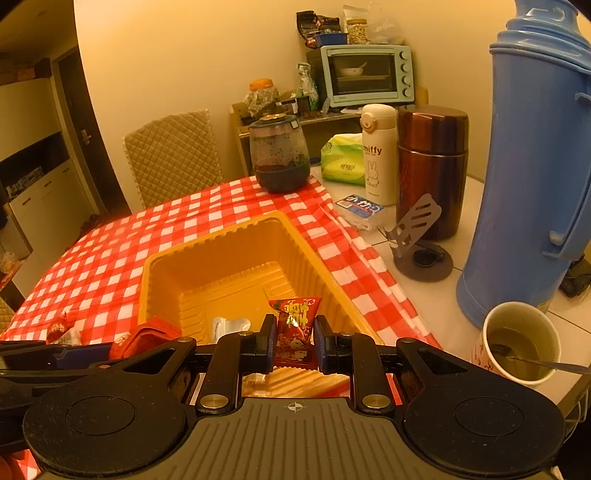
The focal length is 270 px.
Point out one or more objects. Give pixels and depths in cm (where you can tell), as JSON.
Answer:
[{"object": "small clear wrapper", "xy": [231, 327]}, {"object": "spoon", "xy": [546, 364]}, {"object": "small red candy", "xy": [296, 321], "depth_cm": 13.8}]

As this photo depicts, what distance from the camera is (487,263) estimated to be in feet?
0.772

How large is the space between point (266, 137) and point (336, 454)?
0.555 metres

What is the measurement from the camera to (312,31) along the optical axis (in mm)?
1042

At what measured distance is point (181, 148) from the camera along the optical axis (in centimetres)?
110.5

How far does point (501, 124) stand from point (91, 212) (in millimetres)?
3548

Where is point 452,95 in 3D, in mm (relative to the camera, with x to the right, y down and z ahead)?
(651, -660, 864)

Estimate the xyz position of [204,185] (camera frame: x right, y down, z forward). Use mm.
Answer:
(-420, -327, 1210)

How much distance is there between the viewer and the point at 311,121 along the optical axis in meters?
1.039

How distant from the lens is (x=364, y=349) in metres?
0.084

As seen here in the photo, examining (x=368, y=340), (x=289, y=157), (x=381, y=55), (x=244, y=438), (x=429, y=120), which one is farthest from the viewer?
(x=381, y=55)

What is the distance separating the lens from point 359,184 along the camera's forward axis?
57.6 cm

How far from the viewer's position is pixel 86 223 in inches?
95.05

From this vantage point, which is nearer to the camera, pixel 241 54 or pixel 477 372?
pixel 477 372

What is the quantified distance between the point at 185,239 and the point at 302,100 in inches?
36.05

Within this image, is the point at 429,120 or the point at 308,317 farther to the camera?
the point at 429,120

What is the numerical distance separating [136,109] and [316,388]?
59.34 inches

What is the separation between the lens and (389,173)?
45.1 cm
